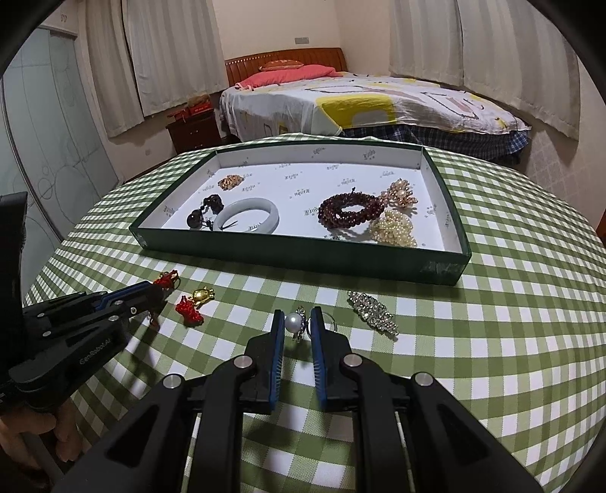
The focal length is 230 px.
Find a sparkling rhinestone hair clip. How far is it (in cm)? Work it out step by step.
Location: (373, 312)
Endpoints: (365, 323), (381, 302)
Apparent span = sqrt((381 - 365)**2 + (323 - 302)**2) = 26 px
True span ~ 1.7 cm
Distance from the camera = focal length * true span / apparent span = 230 * 1.7 / 26 = 15.0 cm
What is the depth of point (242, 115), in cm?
115.6
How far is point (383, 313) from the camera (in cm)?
14.1
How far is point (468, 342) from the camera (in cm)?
11.7
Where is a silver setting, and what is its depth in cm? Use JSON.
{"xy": [296, 322], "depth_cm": 11.9}
